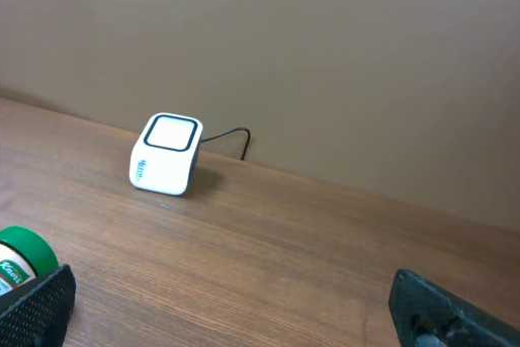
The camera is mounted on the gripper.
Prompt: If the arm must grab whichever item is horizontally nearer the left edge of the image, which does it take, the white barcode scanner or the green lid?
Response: the green lid

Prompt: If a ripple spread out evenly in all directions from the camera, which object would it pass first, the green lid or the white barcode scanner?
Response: the green lid

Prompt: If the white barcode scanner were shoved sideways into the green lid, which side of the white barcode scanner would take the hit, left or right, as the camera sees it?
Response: left

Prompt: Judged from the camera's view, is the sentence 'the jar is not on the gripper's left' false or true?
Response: false

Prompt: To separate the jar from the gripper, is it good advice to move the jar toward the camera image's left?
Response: yes

